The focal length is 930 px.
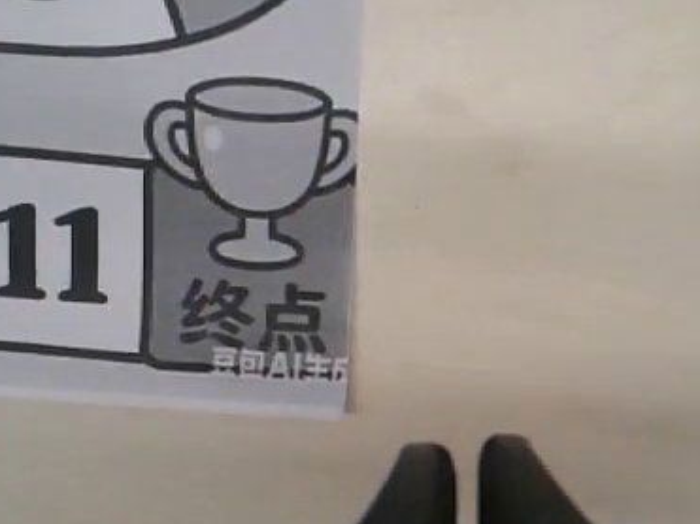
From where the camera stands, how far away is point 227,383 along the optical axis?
223 millimetres

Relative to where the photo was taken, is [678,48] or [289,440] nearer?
[678,48]

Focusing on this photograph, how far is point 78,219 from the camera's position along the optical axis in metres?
0.224

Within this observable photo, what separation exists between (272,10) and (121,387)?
0.095 m

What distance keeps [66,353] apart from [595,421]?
12.6cm

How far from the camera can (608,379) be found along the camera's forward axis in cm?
21.0

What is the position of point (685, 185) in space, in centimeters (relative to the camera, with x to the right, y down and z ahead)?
(7.5, -1.7, 20.3)

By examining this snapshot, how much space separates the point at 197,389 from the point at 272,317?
2.5 centimetres

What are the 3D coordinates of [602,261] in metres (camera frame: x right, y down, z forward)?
(0.057, 0.000, 0.208)

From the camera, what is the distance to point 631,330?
8.21 inches

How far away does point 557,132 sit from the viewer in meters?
0.206

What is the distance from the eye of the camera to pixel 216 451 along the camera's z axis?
0.226m

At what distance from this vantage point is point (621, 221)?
0.206 m

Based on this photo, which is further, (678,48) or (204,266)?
(204,266)

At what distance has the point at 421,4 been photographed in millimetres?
207

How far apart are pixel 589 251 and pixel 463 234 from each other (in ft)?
0.095

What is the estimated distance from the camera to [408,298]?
215 millimetres

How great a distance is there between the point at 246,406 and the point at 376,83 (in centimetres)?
8.2

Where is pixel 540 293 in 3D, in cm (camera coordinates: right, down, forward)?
(4.4, 0.7, 21.1)

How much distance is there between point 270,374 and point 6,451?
68mm
